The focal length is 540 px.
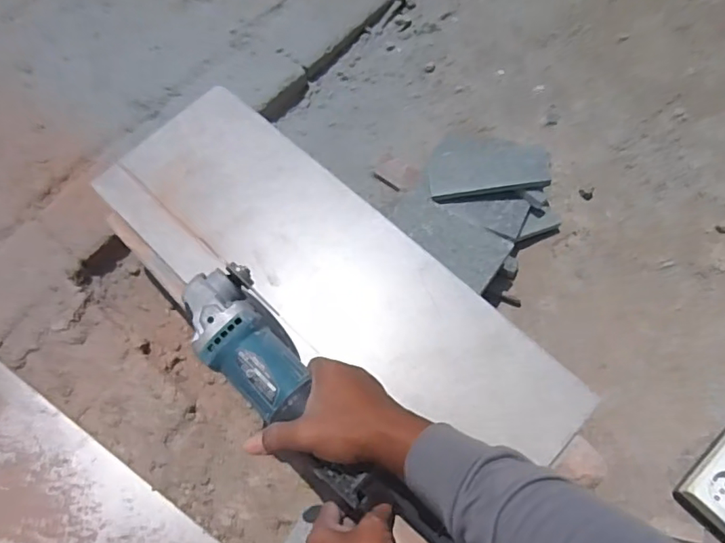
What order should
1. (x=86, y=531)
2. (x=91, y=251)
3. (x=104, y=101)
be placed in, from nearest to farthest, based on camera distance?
1. (x=86, y=531)
2. (x=91, y=251)
3. (x=104, y=101)

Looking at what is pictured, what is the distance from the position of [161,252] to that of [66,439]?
0.23 m

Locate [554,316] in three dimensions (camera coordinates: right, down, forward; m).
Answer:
(0.242, 0.057, 0.680)

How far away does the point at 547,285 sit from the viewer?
0.70 meters

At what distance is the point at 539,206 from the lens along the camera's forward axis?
0.72m

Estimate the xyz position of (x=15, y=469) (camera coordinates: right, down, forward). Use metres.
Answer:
(-0.385, 0.220, 0.602)

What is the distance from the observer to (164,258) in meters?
0.62

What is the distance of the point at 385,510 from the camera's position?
0.49m

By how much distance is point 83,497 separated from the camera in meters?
0.59

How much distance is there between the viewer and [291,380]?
1.533 feet

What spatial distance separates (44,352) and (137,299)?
126mm

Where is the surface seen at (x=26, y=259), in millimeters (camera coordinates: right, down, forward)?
(-438, -15, 707)

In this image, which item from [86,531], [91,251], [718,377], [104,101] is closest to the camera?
[86,531]

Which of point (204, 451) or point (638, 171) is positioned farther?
point (638, 171)

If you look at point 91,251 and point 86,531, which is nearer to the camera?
point 86,531

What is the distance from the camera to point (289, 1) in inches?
34.39

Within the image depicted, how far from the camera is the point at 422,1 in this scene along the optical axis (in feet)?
2.99

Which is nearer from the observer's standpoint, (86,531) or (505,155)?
(86,531)

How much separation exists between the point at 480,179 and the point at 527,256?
12.1 cm

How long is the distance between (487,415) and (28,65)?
82.5 cm

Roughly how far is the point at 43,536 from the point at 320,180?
1.611 feet

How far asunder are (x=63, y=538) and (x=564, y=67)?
917 mm

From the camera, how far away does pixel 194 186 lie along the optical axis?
0.66m
